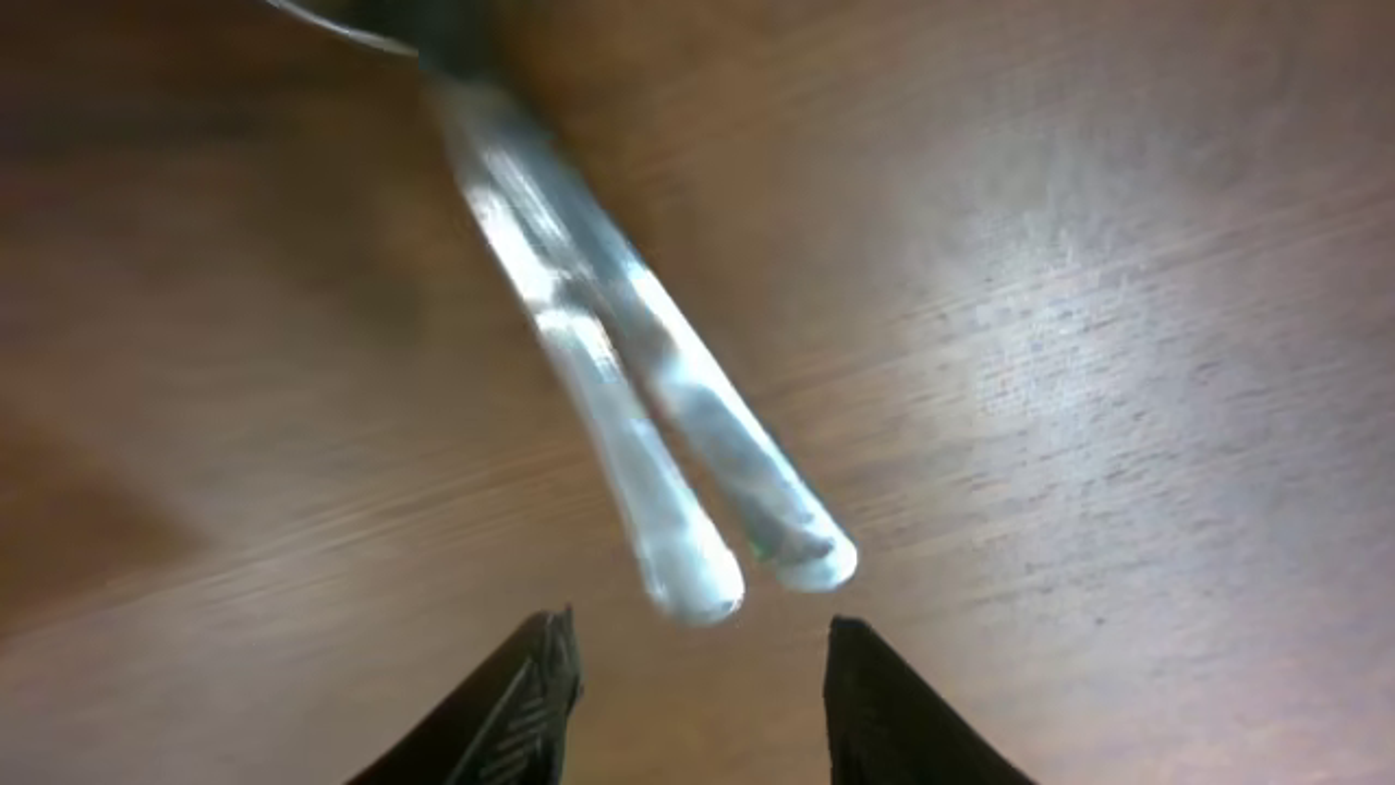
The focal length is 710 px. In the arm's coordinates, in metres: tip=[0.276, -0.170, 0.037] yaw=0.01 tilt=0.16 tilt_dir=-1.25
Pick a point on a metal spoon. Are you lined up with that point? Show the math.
Metal spoon: at (583, 280)
Going straight down, the gripper lands at: (679, 435)
Gap right in the picture ≈ -0.016 m
Gap up in the picture ≈ 0.032 m
Picture right, in the arm's axes = (cos(yaw), sin(yaw)) = (cos(0.01), sin(0.01)) = (1.000, 0.010)
Picture up, in the arm's axes = (-sin(yaw), cos(yaw)) = (-0.010, 1.000)
Move = gap right × picture right + gap up × picture up = -0.016 × (1.000, 0.010) + 0.032 × (-0.010, 1.000) = (-0.016, 0.032) m
Target = tip + move = (0.276, -0.170) + (-0.016, 0.032) = (0.260, -0.138) m
Length of the move = √((-0.016)² + 0.032²) = 0.036 m
Lined up (within 0.02 m)? 0.036 ≥ 0.02, so no
